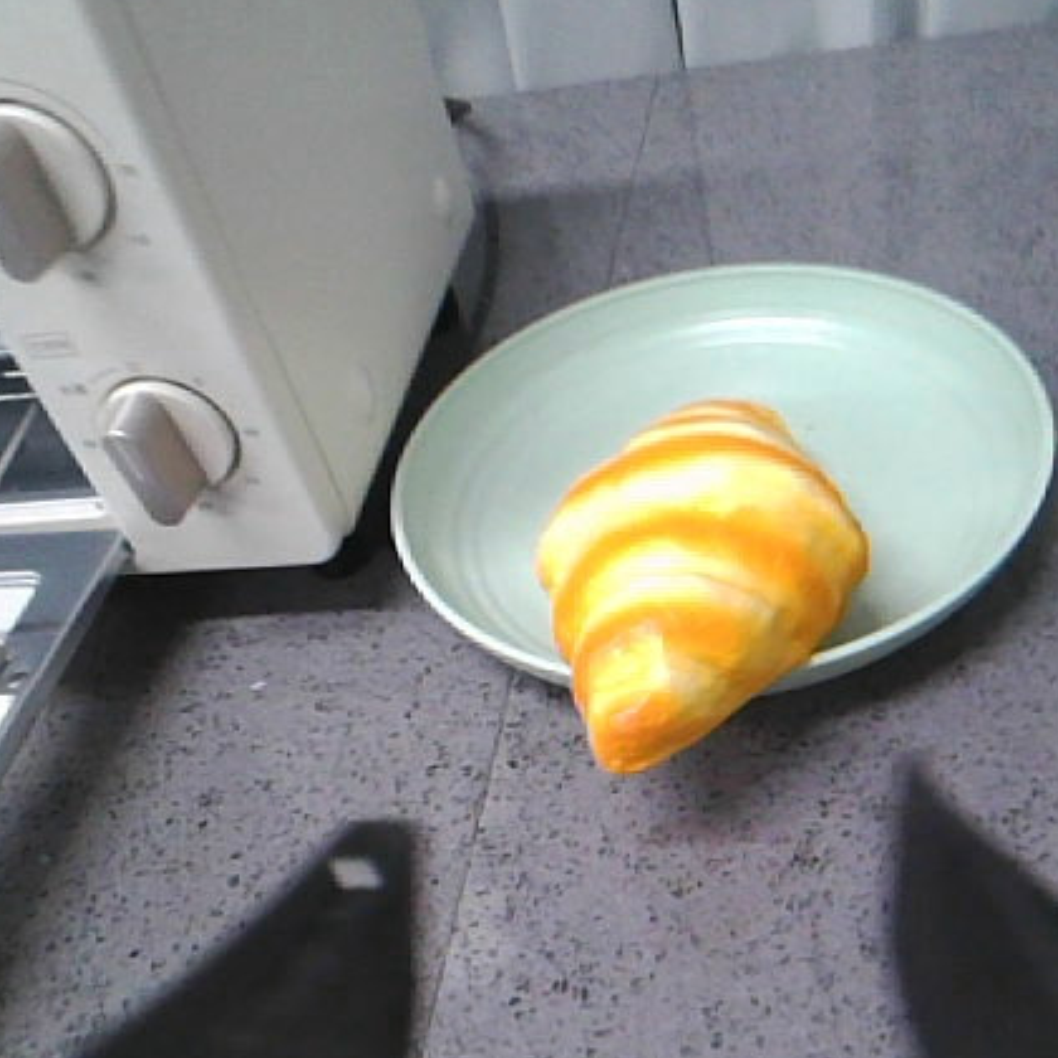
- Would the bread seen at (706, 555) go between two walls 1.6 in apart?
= No.
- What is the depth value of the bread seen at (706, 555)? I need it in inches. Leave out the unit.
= 11.1
